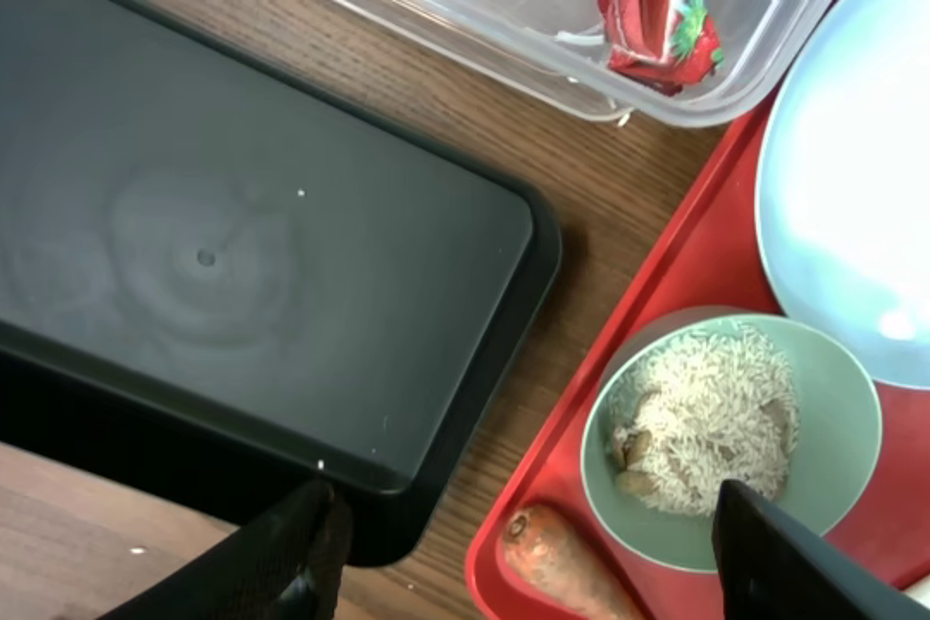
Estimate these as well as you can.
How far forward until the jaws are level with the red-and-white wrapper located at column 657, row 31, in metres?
~0.101 metres.
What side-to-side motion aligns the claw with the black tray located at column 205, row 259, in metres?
Left by 0.142 metres.
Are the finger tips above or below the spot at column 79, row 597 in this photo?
Above.
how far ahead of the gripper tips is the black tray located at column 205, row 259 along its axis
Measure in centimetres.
~15.6 centimetres.
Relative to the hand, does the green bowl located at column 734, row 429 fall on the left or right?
Right.
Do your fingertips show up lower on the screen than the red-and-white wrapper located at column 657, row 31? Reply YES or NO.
YES.
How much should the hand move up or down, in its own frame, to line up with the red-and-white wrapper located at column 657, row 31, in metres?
Up by 0.074 metres.
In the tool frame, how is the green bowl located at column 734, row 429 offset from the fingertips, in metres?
Right by 0.091 metres; down by 0.085 metres; forward by 0.130 metres.
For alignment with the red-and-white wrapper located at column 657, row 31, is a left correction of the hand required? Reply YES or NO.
NO.
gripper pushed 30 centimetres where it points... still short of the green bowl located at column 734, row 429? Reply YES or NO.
NO.
